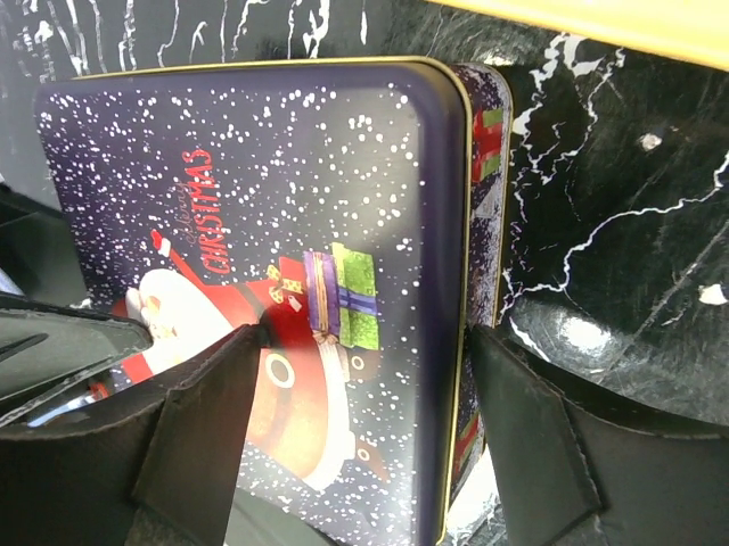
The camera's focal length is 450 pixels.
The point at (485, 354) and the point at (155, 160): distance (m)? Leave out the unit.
0.119
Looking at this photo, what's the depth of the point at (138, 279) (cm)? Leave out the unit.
17.5
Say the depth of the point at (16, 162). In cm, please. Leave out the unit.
36.2
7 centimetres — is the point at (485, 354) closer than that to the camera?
No.
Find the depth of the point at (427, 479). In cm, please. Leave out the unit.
13.5
